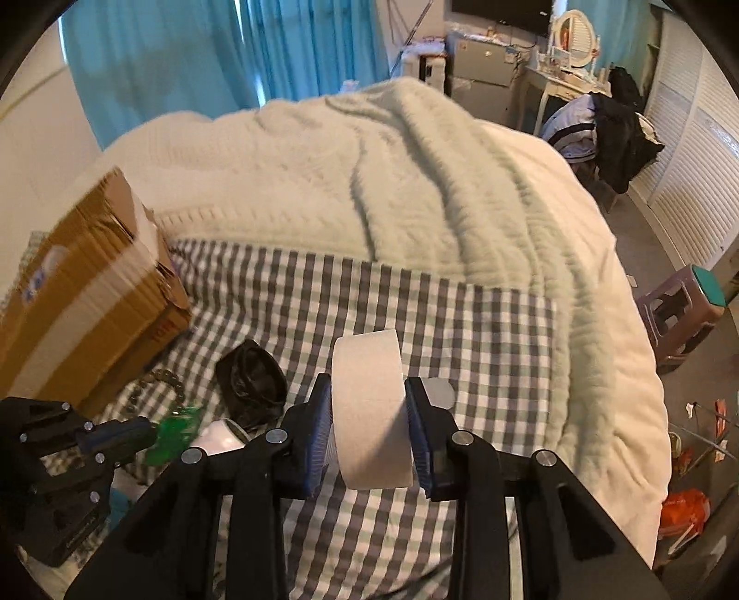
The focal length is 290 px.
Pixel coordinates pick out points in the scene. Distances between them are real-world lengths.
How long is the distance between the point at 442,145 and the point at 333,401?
1.285ft

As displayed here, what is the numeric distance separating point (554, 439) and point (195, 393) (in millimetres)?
349

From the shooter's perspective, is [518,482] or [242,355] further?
[242,355]

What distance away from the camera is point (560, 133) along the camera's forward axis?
3.342 ft

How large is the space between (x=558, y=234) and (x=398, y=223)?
0.747ft

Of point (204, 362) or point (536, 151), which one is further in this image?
point (536, 151)

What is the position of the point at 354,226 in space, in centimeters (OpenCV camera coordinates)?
(-1.8, -9.2, 29.8)

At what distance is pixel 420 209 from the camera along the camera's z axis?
0.31m

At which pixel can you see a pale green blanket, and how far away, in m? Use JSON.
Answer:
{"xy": [392, 185], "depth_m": 0.329}

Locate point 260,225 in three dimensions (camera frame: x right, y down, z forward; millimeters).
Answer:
(-123, -95, 289)

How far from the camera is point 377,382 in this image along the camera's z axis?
0.11m

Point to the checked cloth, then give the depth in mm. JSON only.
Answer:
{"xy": [485, 333], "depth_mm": 250}

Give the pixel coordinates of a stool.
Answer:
[688, 314]

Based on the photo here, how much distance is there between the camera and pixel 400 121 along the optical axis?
388mm

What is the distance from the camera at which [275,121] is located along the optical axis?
0.42 metres

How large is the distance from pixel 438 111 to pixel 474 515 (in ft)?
1.73

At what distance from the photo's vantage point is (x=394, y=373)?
0.12 metres

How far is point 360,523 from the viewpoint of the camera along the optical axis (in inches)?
6.60

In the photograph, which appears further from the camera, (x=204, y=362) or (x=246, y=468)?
(x=204, y=362)

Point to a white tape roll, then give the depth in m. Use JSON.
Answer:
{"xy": [372, 411], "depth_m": 0.108}

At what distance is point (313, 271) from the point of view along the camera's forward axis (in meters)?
0.26
